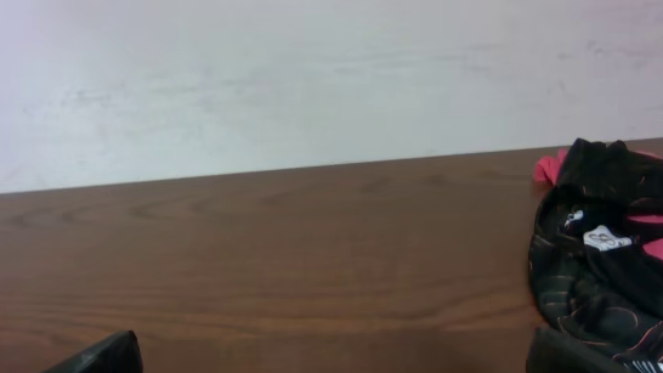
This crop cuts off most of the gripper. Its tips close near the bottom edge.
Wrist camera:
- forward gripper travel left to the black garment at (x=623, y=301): 16 centimetres
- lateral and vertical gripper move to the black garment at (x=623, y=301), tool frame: right: 21 centimetres, down: 10 centimetres
